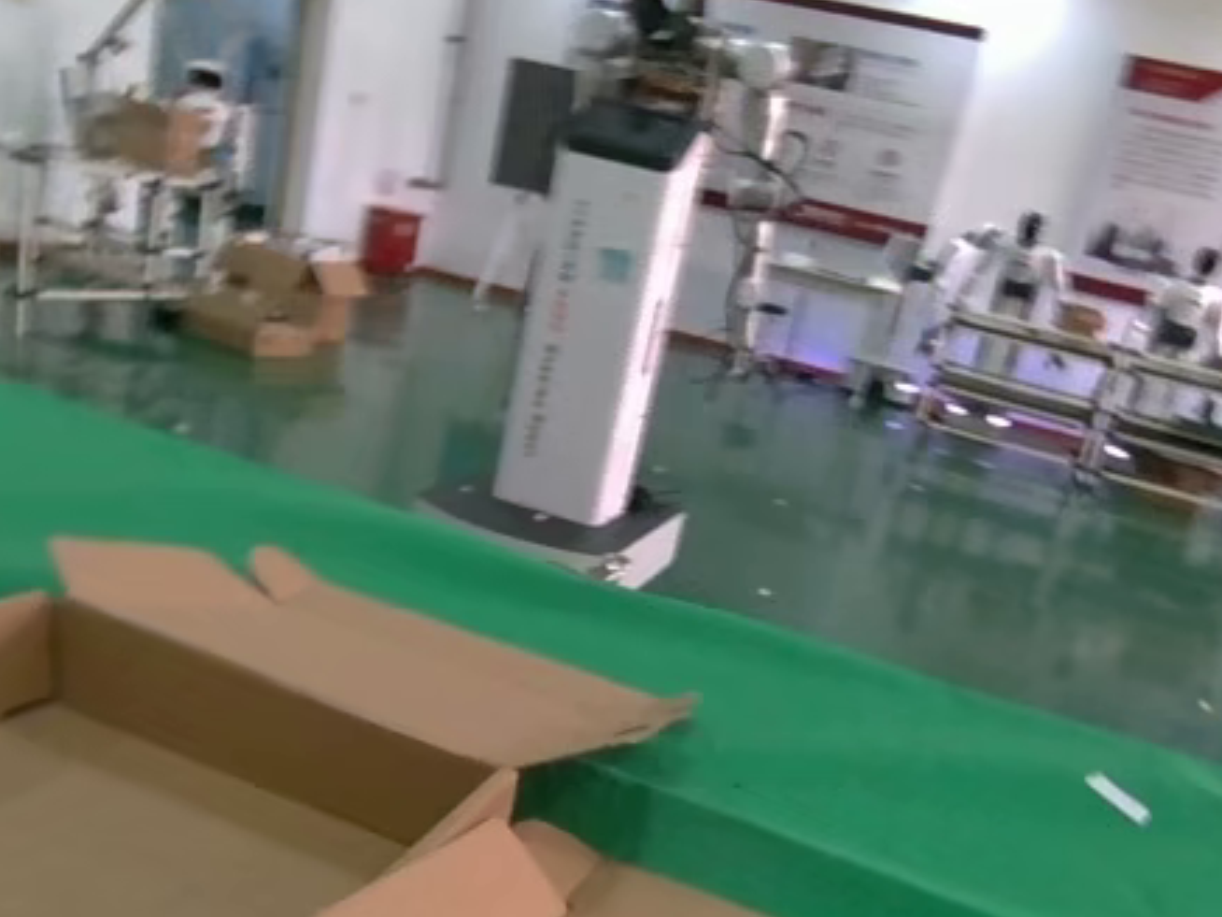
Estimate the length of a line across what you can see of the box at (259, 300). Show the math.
Actual size ≈ 64.4 cm
Opposite edges: (211, 291), (349, 318)
Size in the image = sqrt((349 - 211)^2 + (318 - 291)^2) = 141 px
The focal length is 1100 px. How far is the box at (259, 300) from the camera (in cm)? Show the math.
Depth = focal length * actual size / size in the image = 1100 * 64.4 / 141 = 502.4 cm
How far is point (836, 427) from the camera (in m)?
5.680
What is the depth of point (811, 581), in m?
3.514
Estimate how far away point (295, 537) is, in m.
0.805
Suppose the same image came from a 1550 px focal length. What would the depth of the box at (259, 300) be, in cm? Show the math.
Depth = focal length * actual size / size in the image = 1550 * 64.4 / 141 = 707.9 cm
